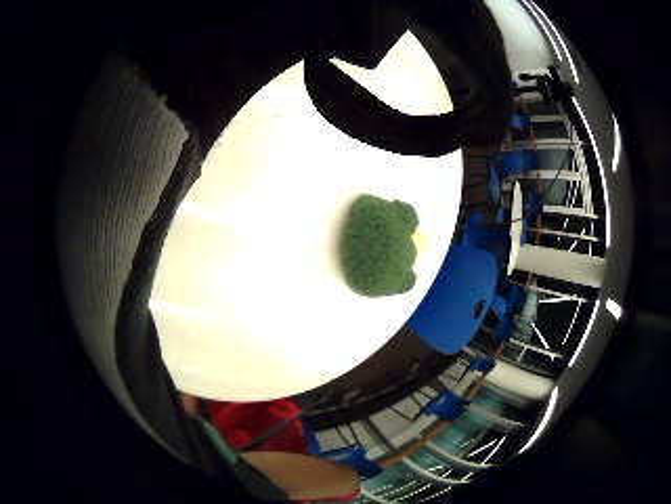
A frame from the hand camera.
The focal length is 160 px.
i need the depth for the surface at <407, 221>
Report lengths in cm. Answer in a sentence.
The depth of the surface at <407, 221> is 18.4 cm.

What's the depth of the surface at <368, 263> in this frame (cm)? Answer in a sentence.
The surface at <368, 263> appears at a camera distance of 16.9 cm.

How much deeper does the surface at <418, 292> sit in the image than the surface at <403, 257> (cm)? Answer in a sentence.
The surface at <418, 292> is more remote from the camera than the surface at <403, 257> by 15.1 cm.

What distance is there between the surface at <418, 292> and the surface at <407, 221> (cm)? Answer in a sentence.
The distance from the surface at <418, 292> to the surface at <407, 221> is 21.3 cm.

